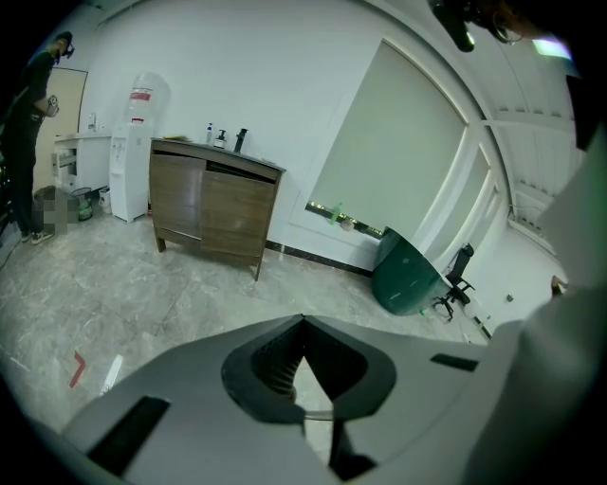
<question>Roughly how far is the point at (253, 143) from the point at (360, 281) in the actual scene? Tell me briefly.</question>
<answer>That's roughly 5.6 ft.</answer>
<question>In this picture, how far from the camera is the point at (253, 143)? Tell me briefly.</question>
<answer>It's roughly 3.1 ft from the lens.</answer>
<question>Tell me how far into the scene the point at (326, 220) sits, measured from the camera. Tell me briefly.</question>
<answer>The depth is 4.7 ft.</answer>
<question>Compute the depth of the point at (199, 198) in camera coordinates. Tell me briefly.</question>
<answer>I'd estimate 2.1 ft.</answer>
